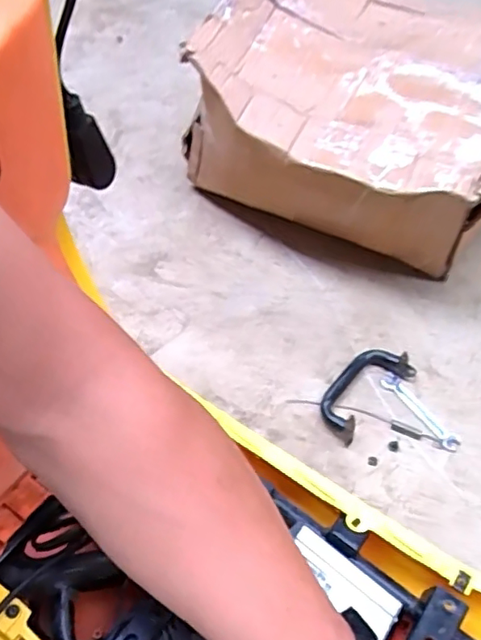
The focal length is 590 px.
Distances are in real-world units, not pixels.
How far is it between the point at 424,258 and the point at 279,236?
21.9 cm

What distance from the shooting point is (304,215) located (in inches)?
34.61

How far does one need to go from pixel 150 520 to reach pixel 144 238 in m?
0.748

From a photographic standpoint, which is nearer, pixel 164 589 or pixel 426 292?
pixel 164 589

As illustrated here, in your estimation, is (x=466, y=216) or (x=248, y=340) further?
(x=248, y=340)

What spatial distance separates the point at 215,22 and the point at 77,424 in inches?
28.73

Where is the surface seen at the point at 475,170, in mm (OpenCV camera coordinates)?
(282, -176, 737)

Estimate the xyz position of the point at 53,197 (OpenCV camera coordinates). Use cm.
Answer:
(-11.5, -7.4, 37.2)

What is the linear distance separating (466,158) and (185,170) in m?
0.433

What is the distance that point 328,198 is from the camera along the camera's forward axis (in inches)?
32.08

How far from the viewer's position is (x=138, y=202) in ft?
3.233

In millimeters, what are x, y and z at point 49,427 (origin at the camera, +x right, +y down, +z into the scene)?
(-81, 46, 244)

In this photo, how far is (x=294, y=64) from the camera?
80.8 cm

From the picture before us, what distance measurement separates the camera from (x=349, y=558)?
17.91 inches

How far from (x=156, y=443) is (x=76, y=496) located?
0.046m

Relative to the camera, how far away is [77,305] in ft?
0.809

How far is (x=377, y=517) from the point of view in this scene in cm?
46.7

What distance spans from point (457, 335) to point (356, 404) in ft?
0.609

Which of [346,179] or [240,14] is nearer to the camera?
[346,179]

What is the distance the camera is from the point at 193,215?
958 millimetres

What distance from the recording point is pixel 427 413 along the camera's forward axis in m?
0.768

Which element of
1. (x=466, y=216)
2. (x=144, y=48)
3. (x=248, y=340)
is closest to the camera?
(x=466, y=216)

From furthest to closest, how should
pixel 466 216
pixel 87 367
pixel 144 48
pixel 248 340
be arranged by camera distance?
pixel 144 48 → pixel 248 340 → pixel 466 216 → pixel 87 367
